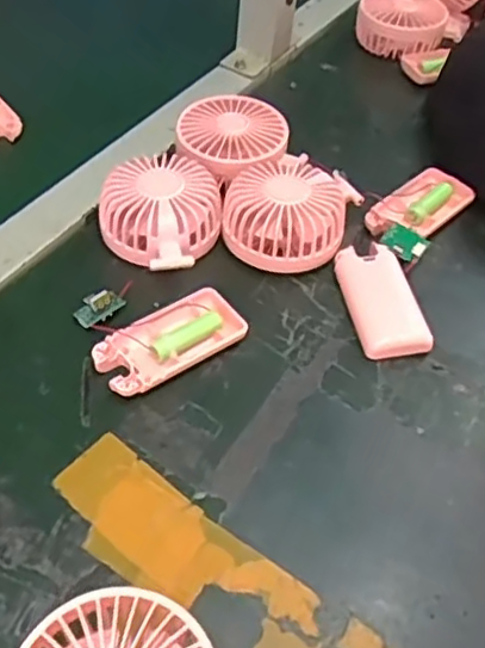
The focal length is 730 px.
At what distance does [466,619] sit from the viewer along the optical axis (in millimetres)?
376

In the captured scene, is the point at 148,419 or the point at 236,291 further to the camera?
the point at 236,291

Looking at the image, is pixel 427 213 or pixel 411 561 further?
pixel 427 213

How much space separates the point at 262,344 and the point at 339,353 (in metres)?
0.049

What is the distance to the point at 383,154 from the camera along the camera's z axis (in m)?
0.634

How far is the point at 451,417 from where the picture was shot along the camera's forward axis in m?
0.454

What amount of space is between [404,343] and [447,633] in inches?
6.84

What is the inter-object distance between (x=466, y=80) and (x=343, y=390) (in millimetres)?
322

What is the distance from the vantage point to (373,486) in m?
0.424

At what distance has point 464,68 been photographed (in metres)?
0.635

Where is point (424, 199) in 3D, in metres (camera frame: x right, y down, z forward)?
(0.140, -0.095, 0.565)

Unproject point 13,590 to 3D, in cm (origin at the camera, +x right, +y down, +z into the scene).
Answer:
(-11.2, 13.0, 36.6)

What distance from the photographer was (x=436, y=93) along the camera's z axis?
620 mm

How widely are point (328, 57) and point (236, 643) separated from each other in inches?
21.76

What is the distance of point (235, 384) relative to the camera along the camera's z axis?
0.457 metres

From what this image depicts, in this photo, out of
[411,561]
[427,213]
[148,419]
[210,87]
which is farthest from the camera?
[210,87]

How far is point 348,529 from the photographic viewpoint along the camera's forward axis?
15.99 inches

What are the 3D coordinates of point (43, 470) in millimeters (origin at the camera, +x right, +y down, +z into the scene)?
(-110, 81, 409)

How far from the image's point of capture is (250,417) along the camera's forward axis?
44.6 cm

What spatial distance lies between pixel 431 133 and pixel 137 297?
287 mm

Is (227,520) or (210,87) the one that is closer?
(227,520)

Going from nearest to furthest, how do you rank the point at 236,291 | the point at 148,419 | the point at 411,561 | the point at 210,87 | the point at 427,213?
the point at 411,561 → the point at 148,419 → the point at 236,291 → the point at 427,213 → the point at 210,87

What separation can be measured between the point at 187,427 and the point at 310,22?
0.505m
